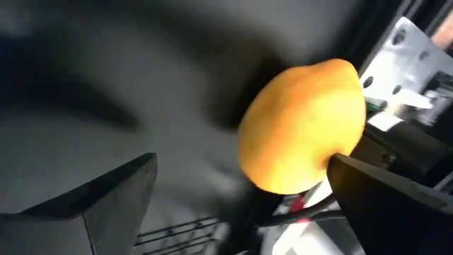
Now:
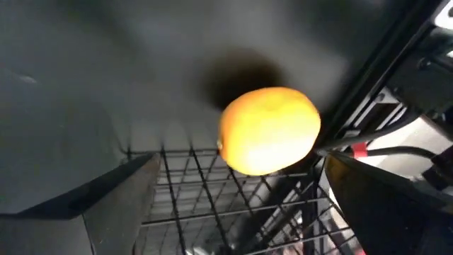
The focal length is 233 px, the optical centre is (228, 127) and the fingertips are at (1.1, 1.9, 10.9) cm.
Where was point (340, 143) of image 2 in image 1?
[281, 223]
